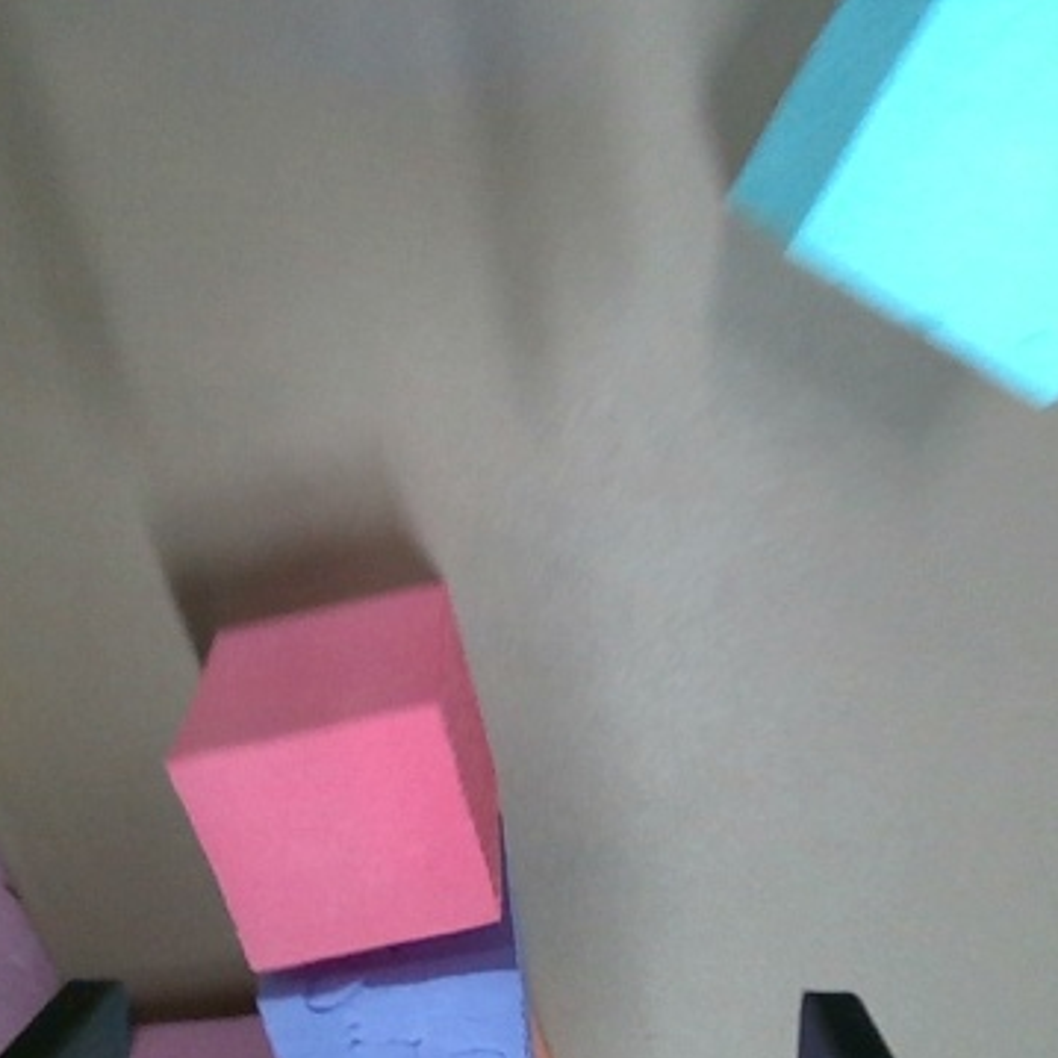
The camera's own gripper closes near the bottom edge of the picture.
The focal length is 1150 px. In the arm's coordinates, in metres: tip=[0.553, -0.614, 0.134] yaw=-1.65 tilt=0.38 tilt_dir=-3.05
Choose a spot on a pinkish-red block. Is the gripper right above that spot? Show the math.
Pinkish-red block: pixel (334, 767)
Where the gripper would land: (457, 742)
Offset right in the picture: about -0.025 m
Offset up in the picture: about -0.001 m
Picture right, in the arm's axes = (cos(yaw), sin(yaw)) = (cos(-1.65), sin(-1.65)) = (-0.079, -0.997)
Picture up, in the arm's axes = (-sin(yaw), cos(yaw)) = (0.997, -0.079)
Move = offset right * picture right + offset up * picture up = -0.025 * (-0.079, -0.997) + (-0.001) * (0.997, -0.079) = (0.001, 0.025) m
Target = tip + move = (0.553, -0.614) + (0.001, 0.025) = (0.554, -0.589) m
Length of the move = sqrt(0.001^2 + 0.025^2) = 0.025 m
Lined up (within 0.02 m)? 0.025 >= 0.02, so no
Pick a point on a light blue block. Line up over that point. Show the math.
Light blue block: pixel (1003, 134)
Where the gripper would land: (457, 742)
Offset right in the picture: about 0.097 m
Offset up in the picture: about 0.115 m
Picture right, in the arm's axes = (cos(yaw), sin(yaw)) = (cos(-1.65), sin(-1.65)) = (-0.079, -0.997)
Picture up, in the arm's axes = (-sin(yaw), cos(yaw)) = (0.997, -0.079)
Move = offset right * picture right + offset up * picture up = 0.097 * (-0.079, -0.997) + 0.115 * (0.997, -0.079) = (0.107, -0.106) m
Target = tip + move = (0.553, -0.614) + (0.107, -0.106) = (0.660, -0.720) m
Length of the move = sqrt(0.107^2 + (-0.106)^2) = 0.151 m
Lined up before moving (within 0.02 m)? 0.151 >= 0.02, so no
